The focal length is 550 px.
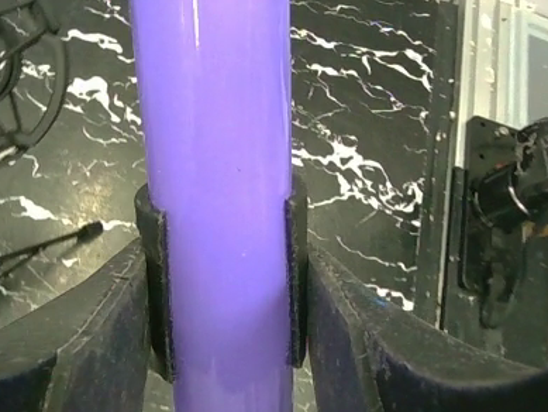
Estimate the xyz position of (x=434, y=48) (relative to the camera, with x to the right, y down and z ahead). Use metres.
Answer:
(0.187, -0.184, 0.652)

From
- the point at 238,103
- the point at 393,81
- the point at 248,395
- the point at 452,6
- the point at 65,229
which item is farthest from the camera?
the point at 452,6

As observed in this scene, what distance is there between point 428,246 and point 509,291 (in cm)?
9.3

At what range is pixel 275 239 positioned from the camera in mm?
127

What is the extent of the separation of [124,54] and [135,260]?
0.443 meters

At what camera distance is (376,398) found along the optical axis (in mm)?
78

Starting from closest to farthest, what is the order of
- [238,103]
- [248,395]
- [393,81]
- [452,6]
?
[238,103], [248,395], [393,81], [452,6]

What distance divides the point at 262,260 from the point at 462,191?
1.683 ft

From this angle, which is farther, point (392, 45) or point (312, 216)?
point (392, 45)

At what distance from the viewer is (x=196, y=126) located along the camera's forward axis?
0.377 feet

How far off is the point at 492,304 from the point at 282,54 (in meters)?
0.510

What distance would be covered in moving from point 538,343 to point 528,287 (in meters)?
0.057

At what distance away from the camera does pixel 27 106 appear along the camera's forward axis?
0.476 m

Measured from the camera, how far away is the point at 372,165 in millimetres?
575

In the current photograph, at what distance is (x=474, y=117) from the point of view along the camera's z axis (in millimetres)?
629

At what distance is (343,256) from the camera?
53.3 centimetres

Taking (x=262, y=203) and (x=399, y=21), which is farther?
(x=399, y=21)

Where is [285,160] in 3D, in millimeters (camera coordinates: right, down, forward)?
(2, -11, 127)

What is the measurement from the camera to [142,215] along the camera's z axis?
0.127m

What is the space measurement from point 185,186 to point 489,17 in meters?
0.682

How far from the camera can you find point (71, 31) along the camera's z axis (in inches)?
20.09

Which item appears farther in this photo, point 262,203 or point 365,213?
point 365,213

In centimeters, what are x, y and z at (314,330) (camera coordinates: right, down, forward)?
(0.9, 2.9, 13.0)
